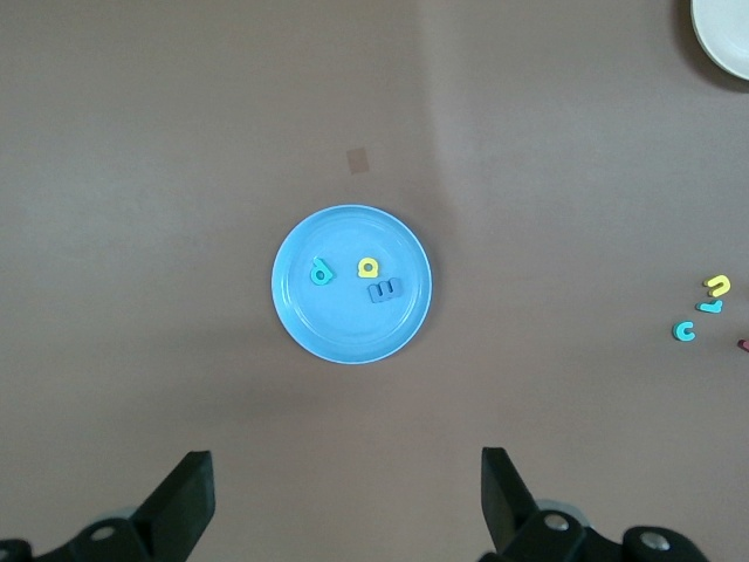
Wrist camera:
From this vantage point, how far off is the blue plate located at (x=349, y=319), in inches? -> That's 23.0 inches.
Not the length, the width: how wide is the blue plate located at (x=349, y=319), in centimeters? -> Approximately 19.7 centimeters.
